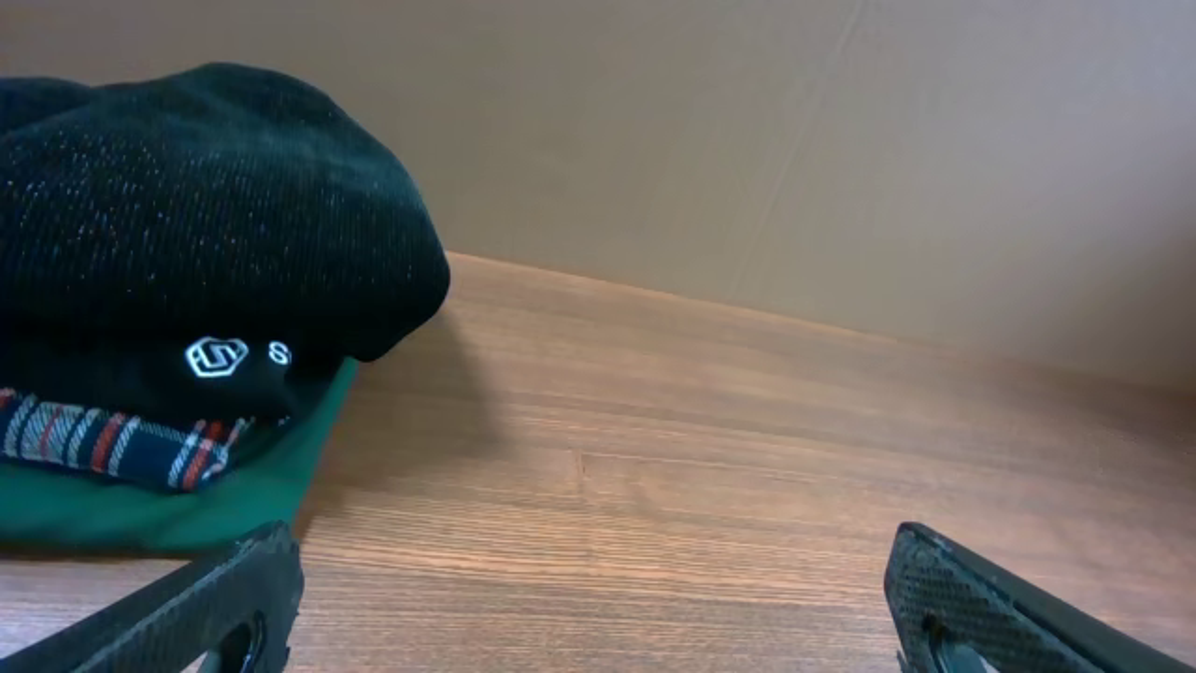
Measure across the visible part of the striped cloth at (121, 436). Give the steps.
True size ~ 2.7 cm
Edge pixels: (116, 477), (125, 414)
Apparent size = sqrt((125 - 116)**2 + (477 - 414)**2) = 64 px
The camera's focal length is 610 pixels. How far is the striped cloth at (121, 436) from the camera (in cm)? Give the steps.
Depth = focal length * true size / apparent size = 610 * 2.7 / 64 = 25.7 cm
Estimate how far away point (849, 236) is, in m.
0.642
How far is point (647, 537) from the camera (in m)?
0.343
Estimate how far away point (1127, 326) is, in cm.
74.9
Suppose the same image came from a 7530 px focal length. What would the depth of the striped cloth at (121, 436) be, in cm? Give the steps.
Depth = focal length * true size / apparent size = 7530 * 2.7 / 64 = 317.7 cm
